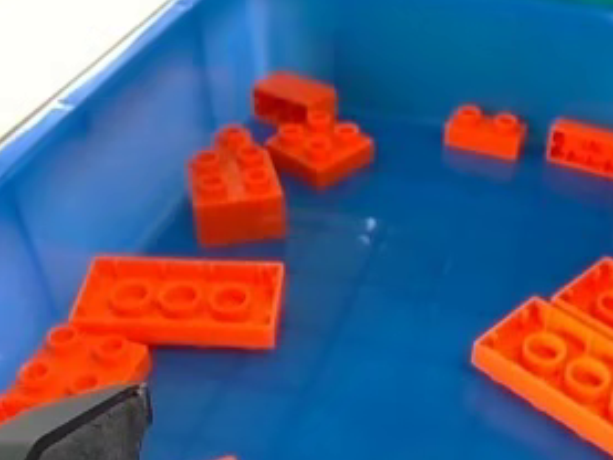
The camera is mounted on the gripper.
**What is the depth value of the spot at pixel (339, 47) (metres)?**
0.356 metres

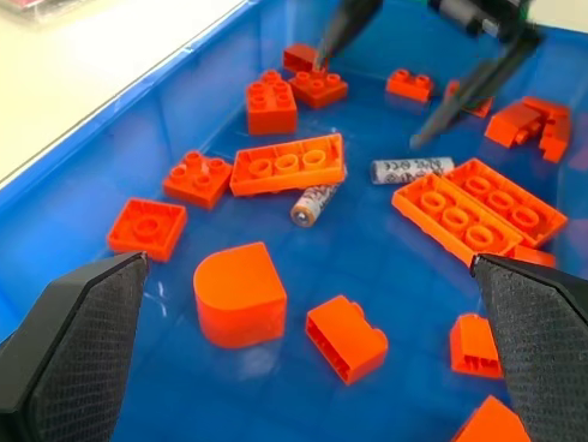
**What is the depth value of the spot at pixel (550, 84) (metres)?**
0.307 metres

